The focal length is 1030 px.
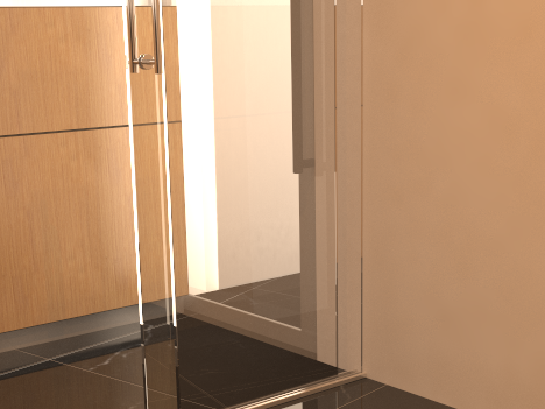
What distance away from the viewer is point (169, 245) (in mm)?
3425

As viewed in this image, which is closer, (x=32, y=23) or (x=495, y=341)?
(x=495, y=341)

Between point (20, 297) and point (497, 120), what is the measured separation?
2198mm

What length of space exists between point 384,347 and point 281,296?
19.8 inches

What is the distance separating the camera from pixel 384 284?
3.90 m

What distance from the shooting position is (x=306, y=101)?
3.70 meters

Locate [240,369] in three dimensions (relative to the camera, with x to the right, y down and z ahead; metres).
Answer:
(-0.11, 0.59, 3.64)

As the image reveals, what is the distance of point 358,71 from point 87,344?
1.74m

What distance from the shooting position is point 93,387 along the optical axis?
13.1 feet

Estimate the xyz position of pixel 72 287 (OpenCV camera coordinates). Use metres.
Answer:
(-0.89, 0.37, 4.59)

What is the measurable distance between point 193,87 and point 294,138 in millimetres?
465

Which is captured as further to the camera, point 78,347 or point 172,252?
point 78,347

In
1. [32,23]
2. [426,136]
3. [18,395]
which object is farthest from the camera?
[32,23]

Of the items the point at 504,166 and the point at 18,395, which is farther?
the point at 18,395

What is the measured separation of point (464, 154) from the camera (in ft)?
11.6

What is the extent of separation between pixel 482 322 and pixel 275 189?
0.86 m

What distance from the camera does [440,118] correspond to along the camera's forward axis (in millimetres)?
3592

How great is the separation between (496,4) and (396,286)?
3.58ft

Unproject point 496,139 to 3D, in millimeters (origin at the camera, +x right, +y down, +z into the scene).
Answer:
(735, -212, 3415)

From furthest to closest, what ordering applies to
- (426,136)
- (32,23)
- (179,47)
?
(32,23) → (426,136) → (179,47)

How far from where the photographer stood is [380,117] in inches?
150

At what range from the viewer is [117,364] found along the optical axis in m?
4.27

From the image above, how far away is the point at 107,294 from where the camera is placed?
15.5 ft
